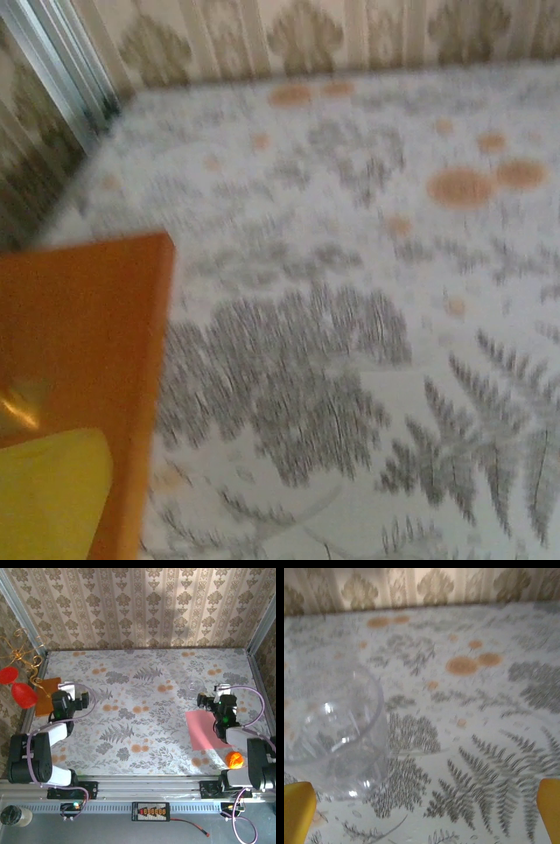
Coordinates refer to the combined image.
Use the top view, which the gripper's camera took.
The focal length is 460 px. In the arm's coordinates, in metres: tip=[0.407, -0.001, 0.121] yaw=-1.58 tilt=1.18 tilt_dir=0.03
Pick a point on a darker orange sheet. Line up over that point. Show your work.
Darker orange sheet: pixel (55, 336)
Going straight down, the gripper lands at: (362, 552)
Offset right in the image ≈ -0.158 m
Offset up in the image ≈ 0.103 m
Image right, in the arm's axes = (cos(yaw), sin(yaw)) = (cos(-1.58), sin(-1.58)) = (-0.009, -1.000)
Image up, in the arm's axes = (-sin(yaw), cos(yaw)) = (1.000, -0.009)
Move = offset right · image right + offset up · image up = -0.158 · (-0.009, -1.000) + 0.103 · (1.000, -0.009) = (0.104, 0.157) m
Goal = tip + move = (0.407, -0.001) + (0.104, 0.157) = (0.511, 0.156) m
Length of the move = √(0.104² + 0.157²) = 0.188 m
Already lined up (within 0.02 m)? 0.188 ≥ 0.02, so no
